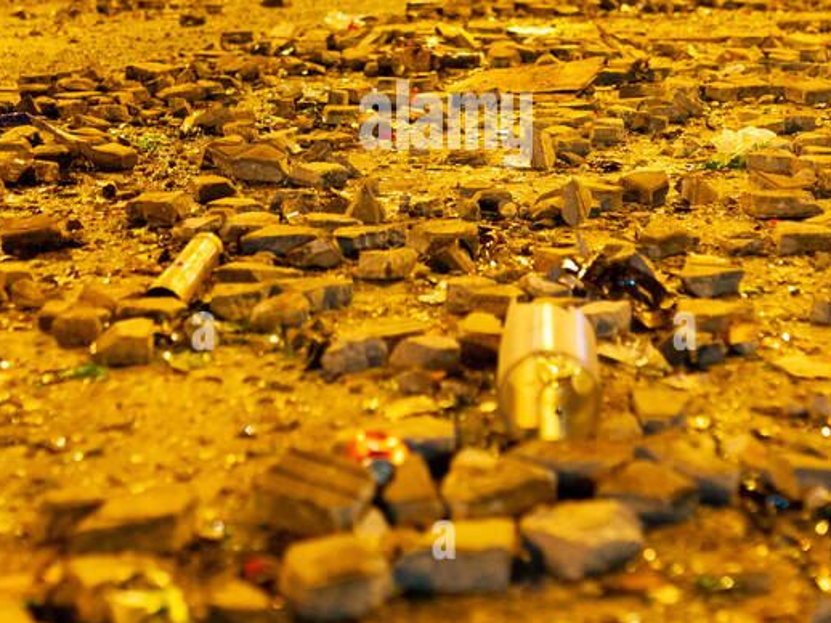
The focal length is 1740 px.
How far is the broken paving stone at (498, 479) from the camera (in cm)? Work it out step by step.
Edges: (441, 484), (556, 480)
Physical size ~ 21.3 cm
Size in pixels = sqrt((556 - 441)**2 + (484 - 480)**2) = 115 px
Depth = focal length * physical size / size in pixels = 1740 * 21.3 / 115 = 322.3 cm
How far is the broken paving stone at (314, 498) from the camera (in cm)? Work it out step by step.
Edges: (253, 493), (375, 493)
Physical size ~ 22.0 cm
Size in pixels = 375 - 253 = 122 px
Depth = focal length * physical size / size in pixels = 1740 * 22.0 / 122 = 313.8 cm
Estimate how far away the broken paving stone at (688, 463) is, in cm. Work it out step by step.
Edges: (645, 435), (732, 498)
Physical size ~ 20.8 cm
Size in pixels = sqrt((732 - 645)**2 + (498 - 435)**2) = 107 px
Depth = focal length * physical size / size in pixels = 1740 * 20.8 / 107 = 338.2 cm
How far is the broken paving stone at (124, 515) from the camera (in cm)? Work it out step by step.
Edges: (72, 529), (193, 529)
Physical size ~ 21.6 cm
Size in pixels = 193 - 72 = 121 px
Depth = focal length * physical size / size in pixels = 1740 * 21.6 / 121 = 310.6 cm
